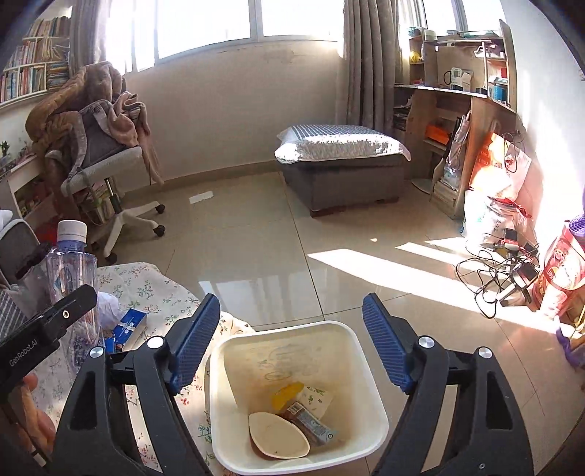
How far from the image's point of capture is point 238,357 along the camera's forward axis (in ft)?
1.111

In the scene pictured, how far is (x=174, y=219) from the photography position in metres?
1.225

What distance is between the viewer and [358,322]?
619 millimetres

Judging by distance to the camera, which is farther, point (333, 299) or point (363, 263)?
point (363, 263)

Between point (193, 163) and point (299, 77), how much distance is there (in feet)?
3.461

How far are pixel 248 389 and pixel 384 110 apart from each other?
172.4 centimetres

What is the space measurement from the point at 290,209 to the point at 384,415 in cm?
107.5

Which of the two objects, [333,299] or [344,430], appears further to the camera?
[333,299]

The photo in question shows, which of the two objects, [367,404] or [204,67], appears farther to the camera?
[204,67]

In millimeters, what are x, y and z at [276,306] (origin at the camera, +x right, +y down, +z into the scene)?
(-50, 213, 697)

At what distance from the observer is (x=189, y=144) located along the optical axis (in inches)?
59.89

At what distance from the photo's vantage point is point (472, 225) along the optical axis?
2.775 ft

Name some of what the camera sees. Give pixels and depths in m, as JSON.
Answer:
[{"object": "yellow wrapper", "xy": [287, 394], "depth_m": 0.407}, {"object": "cream bin", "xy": [365, 366], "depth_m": 0.266}]

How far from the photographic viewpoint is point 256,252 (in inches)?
36.40

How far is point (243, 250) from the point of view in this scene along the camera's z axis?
0.936 m

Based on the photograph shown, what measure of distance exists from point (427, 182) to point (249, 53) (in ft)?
5.295

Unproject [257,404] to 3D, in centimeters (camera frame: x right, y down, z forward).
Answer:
(-7.8, 36.5, 40.0)

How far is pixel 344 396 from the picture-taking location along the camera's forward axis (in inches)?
13.53
